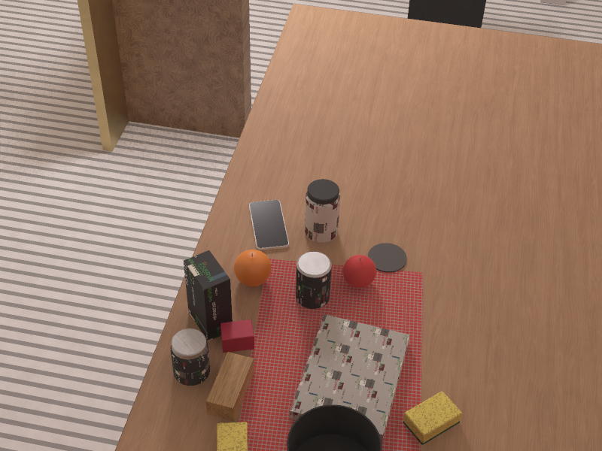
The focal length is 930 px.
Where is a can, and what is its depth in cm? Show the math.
Pixel: (313, 279)
Edge pixels: (312, 308), (314, 252)
Size in the image = √((314 − 312)² + (308 − 252)²) = 56 px
Actual size ≈ 12.4 cm
Depth = focal length × actual size ÷ size in the image = 930 × 12.4 ÷ 56 = 205.9 cm
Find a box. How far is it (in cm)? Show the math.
Pixel: (352, 370)
Edge pixels: (306, 365), (396, 388)
Size in the image = √((396 − 306)² + (388 − 365)²) = 93 px
Actual size ≈ 18.4 cm
Depth = focal length × actual size ÷ size in the image = 930 × 18.4 ÷ 93 = 184.0 cm
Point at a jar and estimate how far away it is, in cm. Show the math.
Pixel: (322, 210)
Edge pixels: (321, 242), (323, 179)
Size in the image = √((323 − 321)² + (242 − 179)²) = 63 px
Actual size ≈ 14.8 cm
Depth = focal length × actual size ÷ size in the image = 930 × 14.8 ÷ 63 = 218.5 cm
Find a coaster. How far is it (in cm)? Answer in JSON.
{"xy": [387, 257], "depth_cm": 211.0}
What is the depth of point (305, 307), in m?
2.00
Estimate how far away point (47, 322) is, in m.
3.11
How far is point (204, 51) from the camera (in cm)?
353.3
